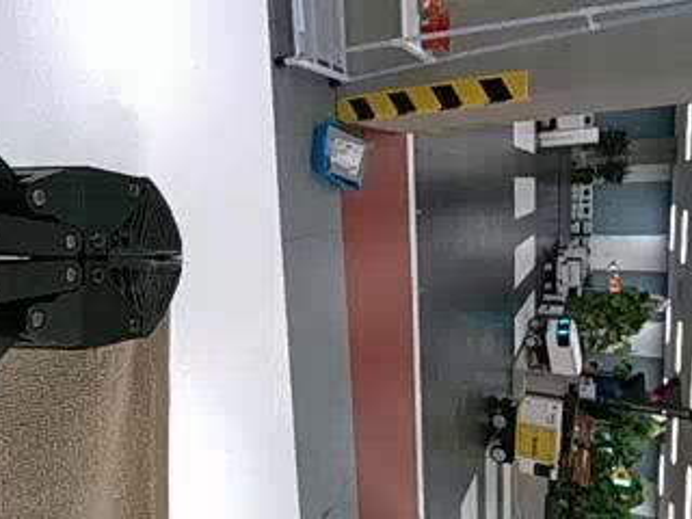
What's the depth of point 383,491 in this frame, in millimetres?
2654 mm
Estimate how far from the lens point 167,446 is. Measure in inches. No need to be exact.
12 in
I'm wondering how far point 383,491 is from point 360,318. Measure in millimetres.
1071 mm
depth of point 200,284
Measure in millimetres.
342 mm
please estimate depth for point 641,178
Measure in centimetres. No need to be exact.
1332 cm
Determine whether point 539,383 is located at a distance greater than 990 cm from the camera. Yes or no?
no
